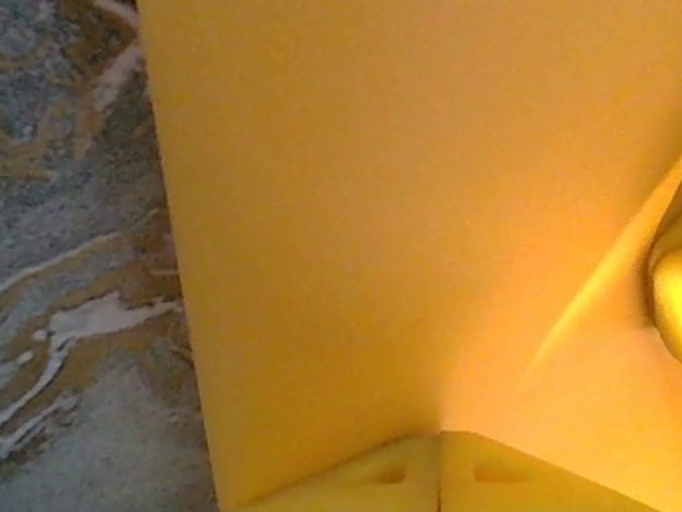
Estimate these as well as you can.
The distance from the camera to the spot at 348,210 is 8 cm.
The distance from the camera to the spot at 374,32 is 8 cm.
The distance from the camera to the spot at 257,459 is 8 cm.
The distance from the camera to the spot at 483,449 is 9 cm.
The distance from the camera to the spot at 135,200 is 7 cm.
